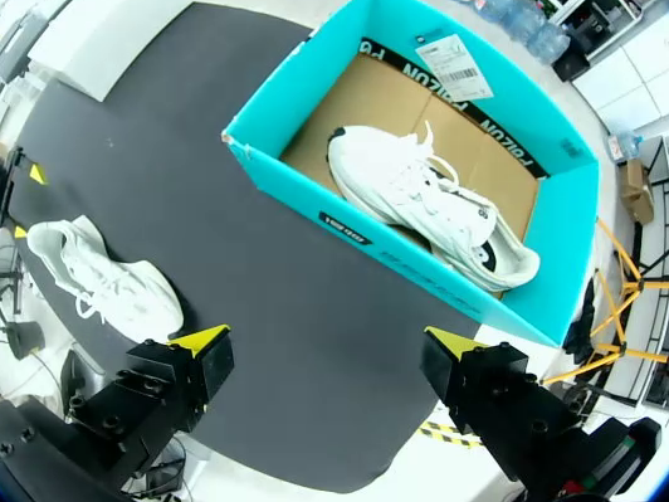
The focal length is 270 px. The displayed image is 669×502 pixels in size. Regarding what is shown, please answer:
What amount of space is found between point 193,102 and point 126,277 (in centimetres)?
28.0

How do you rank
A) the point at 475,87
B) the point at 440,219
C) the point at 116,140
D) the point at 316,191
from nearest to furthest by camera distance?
the point at 316,191 → the point at 440,219 → the point at 475,87 → the point at 116,140

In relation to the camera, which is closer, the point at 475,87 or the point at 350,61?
the point at 475,87

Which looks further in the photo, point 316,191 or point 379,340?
point 379,340

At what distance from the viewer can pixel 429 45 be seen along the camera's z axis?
26.5 cm

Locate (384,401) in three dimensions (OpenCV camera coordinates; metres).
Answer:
(0.074, 0.223, 0.344)

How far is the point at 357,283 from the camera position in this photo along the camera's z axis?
1.130 feet

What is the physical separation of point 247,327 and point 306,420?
165 mm

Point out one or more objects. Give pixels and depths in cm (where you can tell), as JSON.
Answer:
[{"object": "paper tag", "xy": [452, 61], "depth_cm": 26.9}, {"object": "shoebox", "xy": [352, 237]}]

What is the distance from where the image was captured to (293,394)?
0.332 metres

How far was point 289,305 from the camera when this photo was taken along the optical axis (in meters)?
0.335

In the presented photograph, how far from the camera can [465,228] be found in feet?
0.780

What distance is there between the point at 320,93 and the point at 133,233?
0.337 metres

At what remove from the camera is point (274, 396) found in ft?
1.079

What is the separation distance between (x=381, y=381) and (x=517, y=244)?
25.7 centimetres

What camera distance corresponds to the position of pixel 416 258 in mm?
212

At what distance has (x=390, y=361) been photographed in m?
0.346

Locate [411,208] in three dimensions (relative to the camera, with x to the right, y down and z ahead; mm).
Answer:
(80, -43, 263)
